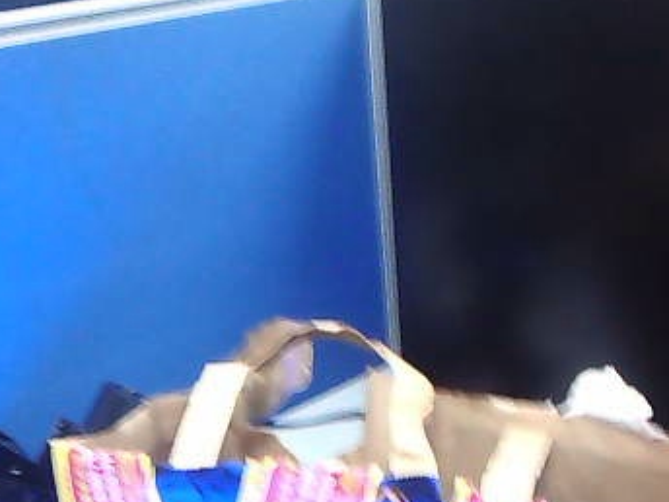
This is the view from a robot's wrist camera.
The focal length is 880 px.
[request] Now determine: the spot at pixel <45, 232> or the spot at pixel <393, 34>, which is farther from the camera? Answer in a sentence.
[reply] The spot at pixel <45, 232> lies farther out.
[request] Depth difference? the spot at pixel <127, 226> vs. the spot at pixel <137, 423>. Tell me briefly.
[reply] 0.369 m, approximately.
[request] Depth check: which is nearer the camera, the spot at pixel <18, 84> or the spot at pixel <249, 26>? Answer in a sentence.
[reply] The spot at pixel <18, 84> is in front.
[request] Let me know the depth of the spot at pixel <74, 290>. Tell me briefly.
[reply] Maybe 0.769 m.
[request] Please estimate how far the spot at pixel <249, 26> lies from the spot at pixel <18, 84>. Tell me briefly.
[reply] Roughly 0.226 m in a straight line.
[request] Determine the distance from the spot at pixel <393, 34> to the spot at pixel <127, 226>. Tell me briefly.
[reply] Approximately 0.315 m.
